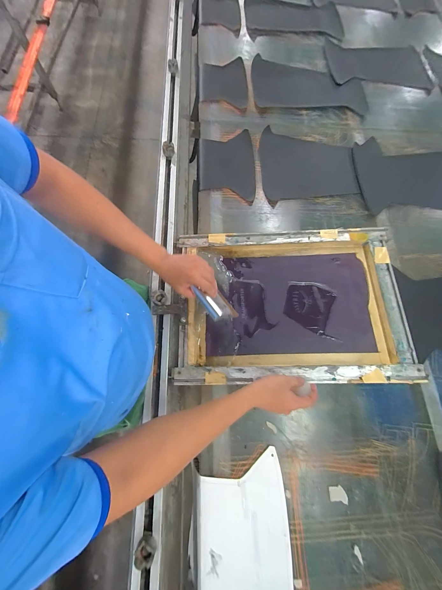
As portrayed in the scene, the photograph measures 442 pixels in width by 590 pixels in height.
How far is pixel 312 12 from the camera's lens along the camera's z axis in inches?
42.13

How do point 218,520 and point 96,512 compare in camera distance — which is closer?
point 96,512

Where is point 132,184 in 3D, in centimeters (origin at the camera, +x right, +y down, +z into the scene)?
(-59.6, -74.9, 157.7)

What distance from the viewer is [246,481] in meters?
0.509

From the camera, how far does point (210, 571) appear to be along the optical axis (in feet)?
1.478

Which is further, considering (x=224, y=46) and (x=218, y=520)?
(x=224, y=46)

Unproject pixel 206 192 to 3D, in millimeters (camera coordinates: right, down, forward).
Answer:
(-47, -327, 742)

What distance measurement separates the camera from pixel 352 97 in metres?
0.903

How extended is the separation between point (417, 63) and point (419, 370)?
1246mm

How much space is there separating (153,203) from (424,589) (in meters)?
1.852

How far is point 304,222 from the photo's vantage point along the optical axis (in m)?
0.733

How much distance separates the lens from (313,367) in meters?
0.533

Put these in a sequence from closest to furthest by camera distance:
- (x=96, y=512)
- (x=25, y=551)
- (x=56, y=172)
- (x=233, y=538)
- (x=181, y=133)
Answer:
(x=25, y=551), (x=96, y=512), (x=56, y=172), (x=233, y=538), (x=181, y=133)

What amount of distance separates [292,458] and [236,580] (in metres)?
0.234

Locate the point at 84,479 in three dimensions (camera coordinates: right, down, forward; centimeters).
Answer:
(-14.0, 18.9, 24.0)

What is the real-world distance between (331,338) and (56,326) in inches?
21.83

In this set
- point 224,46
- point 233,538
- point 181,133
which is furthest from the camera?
point 224,46

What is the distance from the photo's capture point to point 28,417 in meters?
0.193

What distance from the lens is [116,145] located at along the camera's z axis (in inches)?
66.37

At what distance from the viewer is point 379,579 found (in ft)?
1.515

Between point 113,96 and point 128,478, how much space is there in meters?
2.433

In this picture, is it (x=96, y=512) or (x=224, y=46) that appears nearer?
(x=96, y=512)

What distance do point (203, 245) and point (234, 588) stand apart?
728 mm
